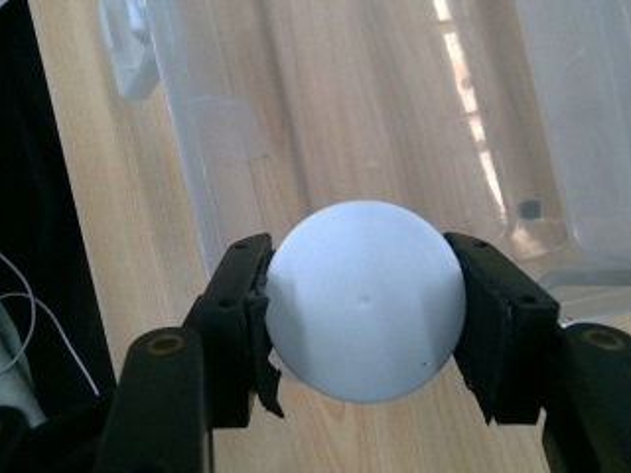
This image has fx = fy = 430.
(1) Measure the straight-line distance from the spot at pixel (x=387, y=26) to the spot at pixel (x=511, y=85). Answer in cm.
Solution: Roughly 7.7 cm.
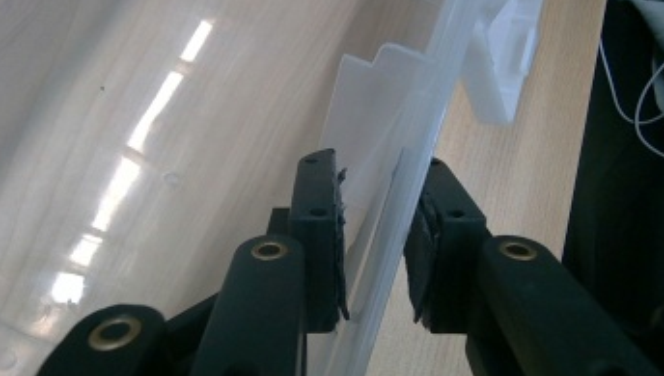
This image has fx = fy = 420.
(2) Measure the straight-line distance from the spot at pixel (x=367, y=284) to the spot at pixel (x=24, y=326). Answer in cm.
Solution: Roughly 14.2 cm.
